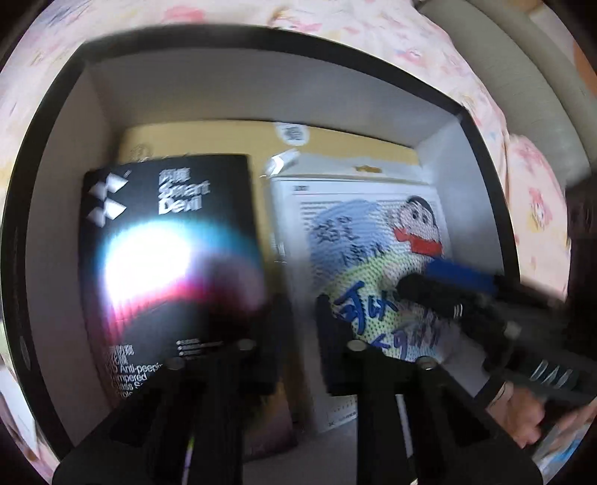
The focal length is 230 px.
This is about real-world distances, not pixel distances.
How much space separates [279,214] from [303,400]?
0.12m

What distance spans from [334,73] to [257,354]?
6.16 inches

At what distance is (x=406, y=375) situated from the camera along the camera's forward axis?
66 millimetres

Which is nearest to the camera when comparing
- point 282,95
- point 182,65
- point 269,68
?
point 182,65

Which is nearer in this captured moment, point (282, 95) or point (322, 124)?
point (282, 95)

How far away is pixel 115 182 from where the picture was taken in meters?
0.10

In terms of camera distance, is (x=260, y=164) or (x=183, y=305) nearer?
(x=183, y=305)

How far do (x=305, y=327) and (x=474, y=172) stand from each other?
198mm

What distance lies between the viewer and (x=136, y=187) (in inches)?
4.06

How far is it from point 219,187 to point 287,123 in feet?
0.27

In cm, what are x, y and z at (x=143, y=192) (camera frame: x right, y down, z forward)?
(-8.6, -2.9, 10.5)

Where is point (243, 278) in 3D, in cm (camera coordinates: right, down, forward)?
(-2.9, 1.8, 11.9)

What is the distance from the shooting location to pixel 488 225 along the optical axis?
15.2cm

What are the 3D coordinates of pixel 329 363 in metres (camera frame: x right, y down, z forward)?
(0.012, 0.044, 0.077)

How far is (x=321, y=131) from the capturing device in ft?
0.57

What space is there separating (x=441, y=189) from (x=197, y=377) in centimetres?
24.9

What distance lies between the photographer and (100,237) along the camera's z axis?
91 mm

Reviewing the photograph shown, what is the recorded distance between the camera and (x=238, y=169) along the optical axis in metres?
0.13

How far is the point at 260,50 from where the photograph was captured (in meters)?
0.09

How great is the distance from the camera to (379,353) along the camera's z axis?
78 mm

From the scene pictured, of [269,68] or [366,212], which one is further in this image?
[366,212]

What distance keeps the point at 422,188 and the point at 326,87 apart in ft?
0.44

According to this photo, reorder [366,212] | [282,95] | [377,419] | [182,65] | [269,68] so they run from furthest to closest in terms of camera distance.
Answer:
[366,212], [282,95], [269,68], [182,65], [377,419]
